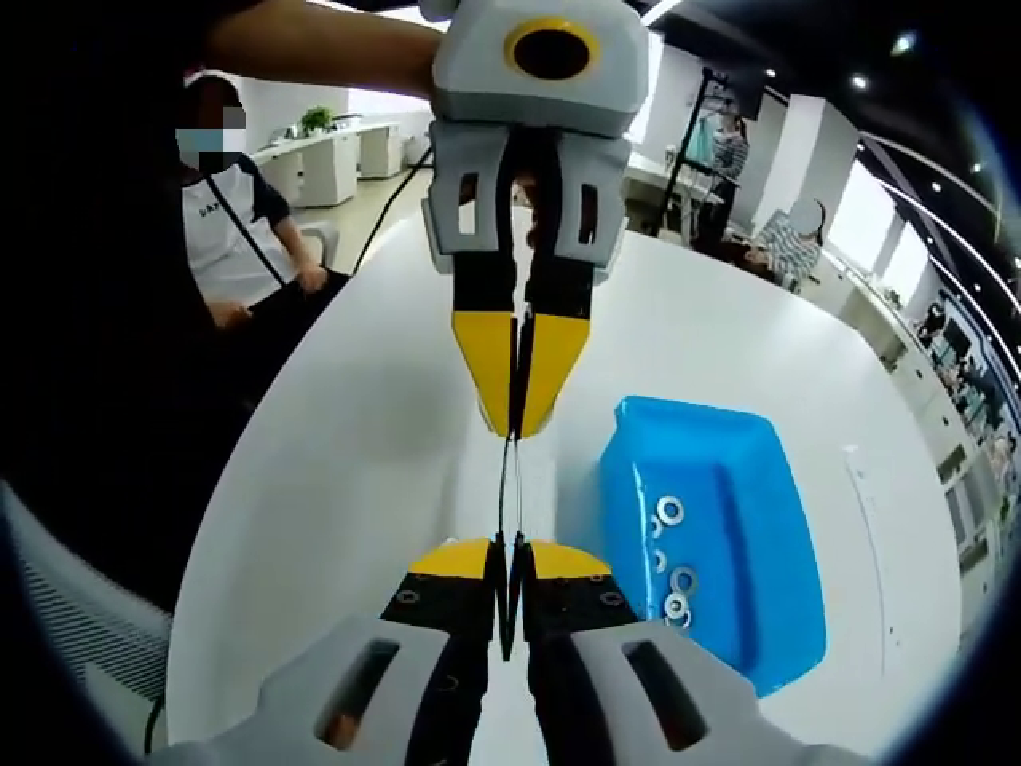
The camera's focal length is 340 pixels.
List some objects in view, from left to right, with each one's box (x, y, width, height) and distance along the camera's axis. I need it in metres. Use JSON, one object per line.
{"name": "white desk", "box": [250, 121, 154, 86], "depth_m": 2.237}
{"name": "blue plastic bin", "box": [600, 397, 226, 300], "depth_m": 0.134}
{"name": "white desk", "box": [624, 150, 97, 94], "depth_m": 1.550}
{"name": "metal washer", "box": [656, 496, 28, 31], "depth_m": 0.184}
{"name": "metal washer", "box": [664, 592, 27, 30], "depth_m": 0.142}

